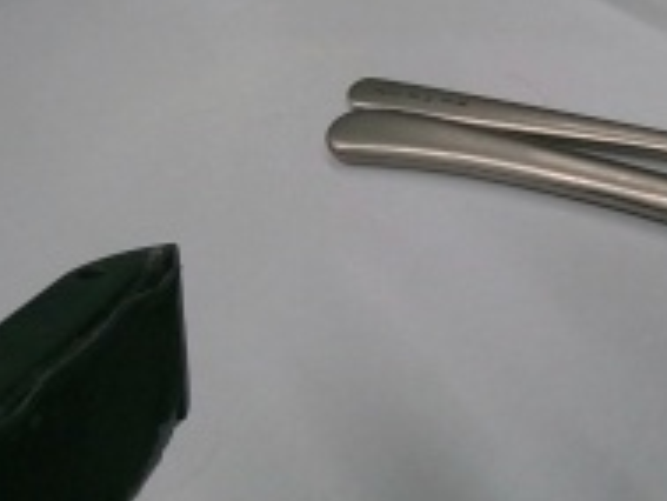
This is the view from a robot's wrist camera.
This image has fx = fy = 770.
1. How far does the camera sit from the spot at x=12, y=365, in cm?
Looks like 6.5 cm.
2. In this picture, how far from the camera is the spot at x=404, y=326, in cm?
The depth is 17.0 cm.
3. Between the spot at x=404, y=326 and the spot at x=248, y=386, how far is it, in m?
approx 0.036 m
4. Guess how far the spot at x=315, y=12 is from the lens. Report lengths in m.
That's 0.255 m.
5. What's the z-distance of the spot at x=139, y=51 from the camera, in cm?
Estimated at 26.7 cm.
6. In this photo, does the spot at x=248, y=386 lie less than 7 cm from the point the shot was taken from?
Nope.
